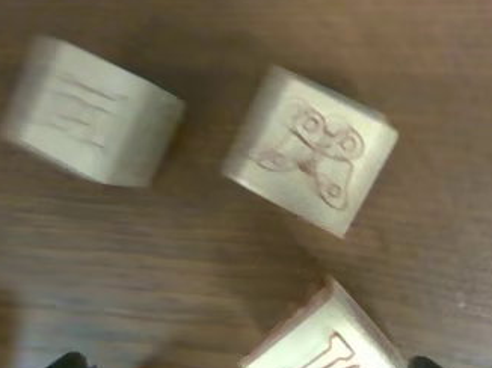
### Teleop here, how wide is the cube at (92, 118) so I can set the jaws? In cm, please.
2.9 cm

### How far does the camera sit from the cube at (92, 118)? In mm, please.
125 mm

